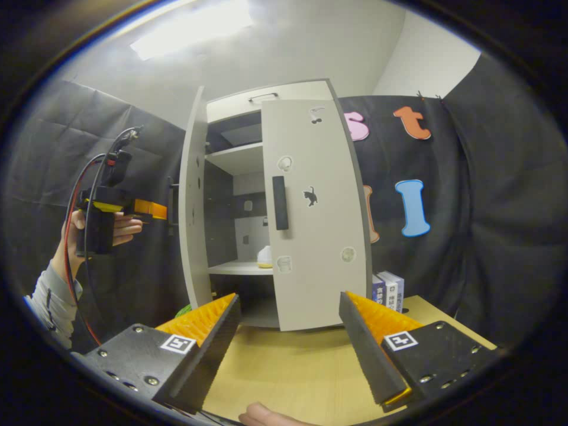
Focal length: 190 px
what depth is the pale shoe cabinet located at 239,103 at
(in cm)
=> 62.3
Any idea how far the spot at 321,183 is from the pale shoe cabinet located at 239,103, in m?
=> 0.502
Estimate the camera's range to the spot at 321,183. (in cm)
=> 49.6
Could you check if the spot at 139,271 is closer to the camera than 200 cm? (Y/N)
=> Y
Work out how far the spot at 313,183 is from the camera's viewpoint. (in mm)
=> 497
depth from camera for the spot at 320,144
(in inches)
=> 20.1
